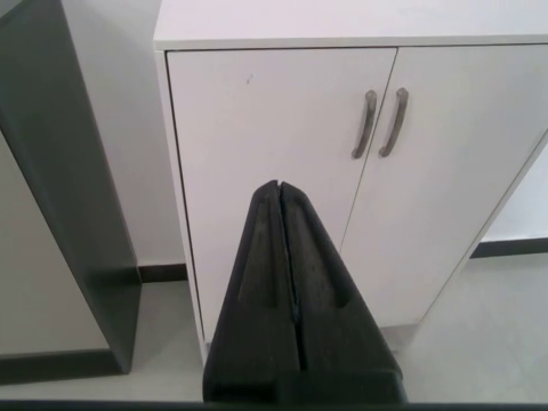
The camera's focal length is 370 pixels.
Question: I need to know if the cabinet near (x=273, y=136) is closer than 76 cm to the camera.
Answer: Yes

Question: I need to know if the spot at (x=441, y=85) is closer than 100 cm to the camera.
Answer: Yes

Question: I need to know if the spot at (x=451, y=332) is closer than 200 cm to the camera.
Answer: Yes

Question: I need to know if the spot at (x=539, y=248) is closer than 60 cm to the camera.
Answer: No

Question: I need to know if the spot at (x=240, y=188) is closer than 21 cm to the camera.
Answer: No

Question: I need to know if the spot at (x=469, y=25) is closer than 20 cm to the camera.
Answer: No

